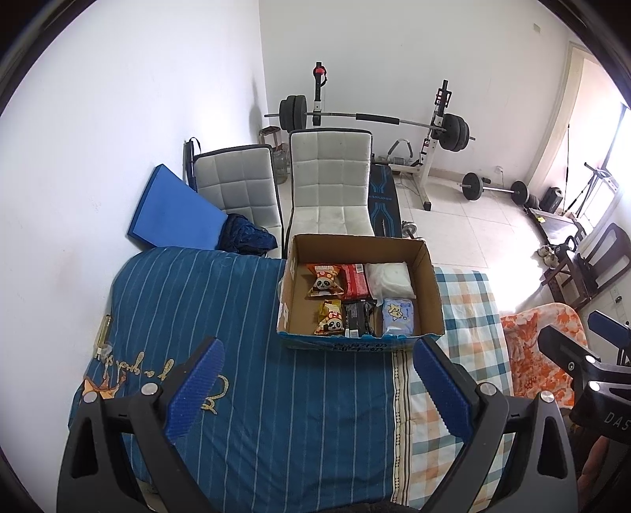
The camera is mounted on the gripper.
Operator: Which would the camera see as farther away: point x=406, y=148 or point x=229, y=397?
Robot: point x=406, y=148
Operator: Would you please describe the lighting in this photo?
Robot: Bright, with strong light from the right
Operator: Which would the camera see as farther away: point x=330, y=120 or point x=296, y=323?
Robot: point x=330, y=120
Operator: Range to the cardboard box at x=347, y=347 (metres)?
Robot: 0.496
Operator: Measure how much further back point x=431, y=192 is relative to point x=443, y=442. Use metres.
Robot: 1.741
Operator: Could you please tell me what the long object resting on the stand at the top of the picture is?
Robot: A barbell with black weights
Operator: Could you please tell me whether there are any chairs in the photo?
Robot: Yes, there are chairs in the photo.
